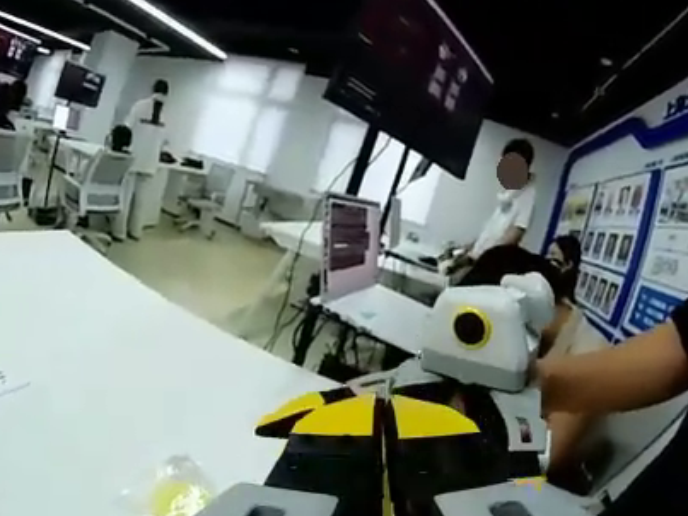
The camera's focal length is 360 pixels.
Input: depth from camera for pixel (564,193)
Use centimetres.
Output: Roughly 349.8 cm.
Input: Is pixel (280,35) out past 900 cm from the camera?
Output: no
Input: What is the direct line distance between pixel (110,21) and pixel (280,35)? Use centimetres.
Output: Straight line: 320.2 cm.
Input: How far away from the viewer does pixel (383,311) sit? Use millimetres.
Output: The camera is 849 mm from pixel (383,311).
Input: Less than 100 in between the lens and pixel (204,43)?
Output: no
